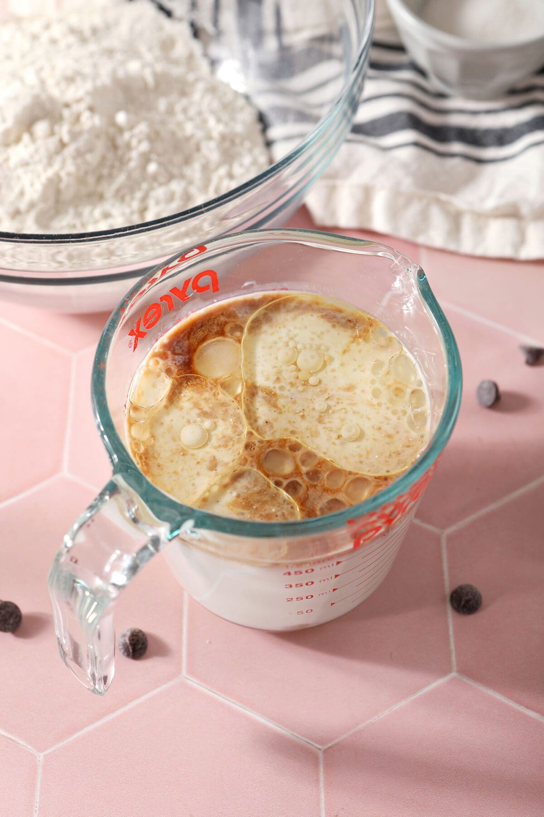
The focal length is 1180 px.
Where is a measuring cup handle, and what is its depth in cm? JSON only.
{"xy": [99, 577], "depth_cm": 33.9}
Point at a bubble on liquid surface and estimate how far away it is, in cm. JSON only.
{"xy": [331, 383], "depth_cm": 40.9}
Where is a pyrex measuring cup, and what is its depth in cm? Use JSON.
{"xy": [222, 543], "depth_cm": 35.6}
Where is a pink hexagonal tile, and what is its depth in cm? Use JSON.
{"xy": [333, 651], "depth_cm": 43.5}
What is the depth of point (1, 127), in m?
0.478
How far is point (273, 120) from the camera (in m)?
0.556
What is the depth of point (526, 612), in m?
0.444
